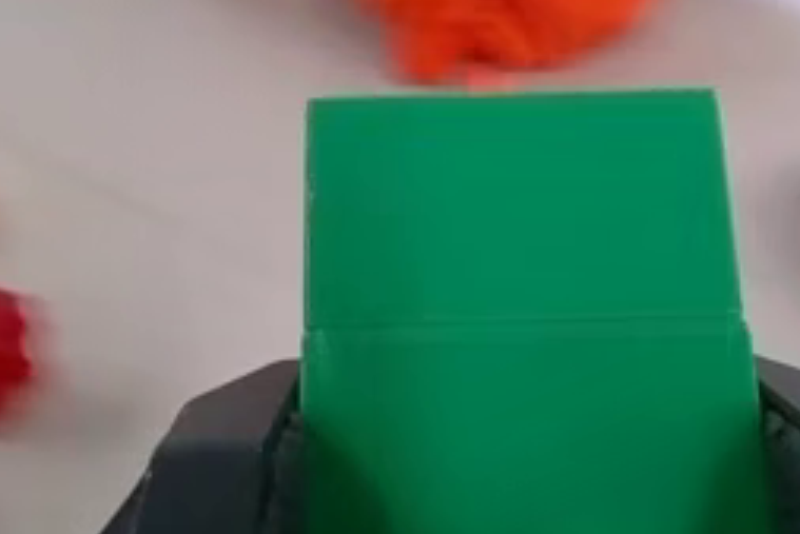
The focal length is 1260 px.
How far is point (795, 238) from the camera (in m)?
0.501
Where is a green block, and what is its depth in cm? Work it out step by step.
Position in the image: (520, 371)
Opposite edges: (300, 402), (758, 389)
Size in pixels = sqrt((758 - 300)**2 + (402 - 389)**2) = 458 px
Real size ~ 3.2 cm
Depth = focal length * real size / size in pixels = 1260 * 3.2 / 458 = 8.8 cm
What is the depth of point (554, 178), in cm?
9.5
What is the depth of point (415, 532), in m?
0.085
